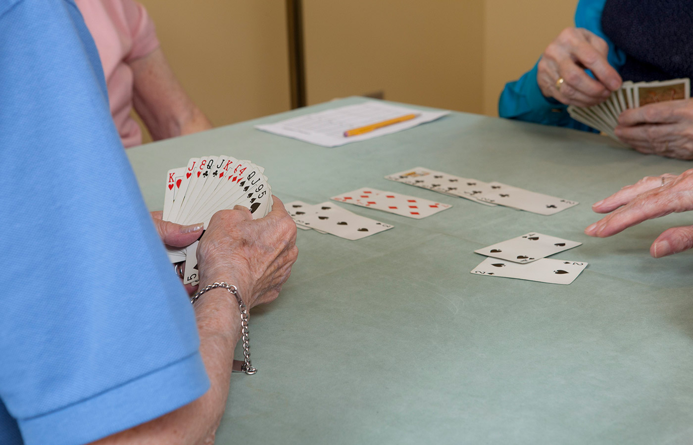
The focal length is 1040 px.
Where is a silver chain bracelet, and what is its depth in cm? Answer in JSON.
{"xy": [243, 324], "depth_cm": 90.3}
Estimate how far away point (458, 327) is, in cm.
94.9
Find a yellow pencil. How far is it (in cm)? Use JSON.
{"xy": [379, 125], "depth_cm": 162.3}
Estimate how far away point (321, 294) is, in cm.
102.2
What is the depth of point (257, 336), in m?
0.953
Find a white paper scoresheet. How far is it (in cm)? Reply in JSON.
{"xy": [348, 120], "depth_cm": 167.5}
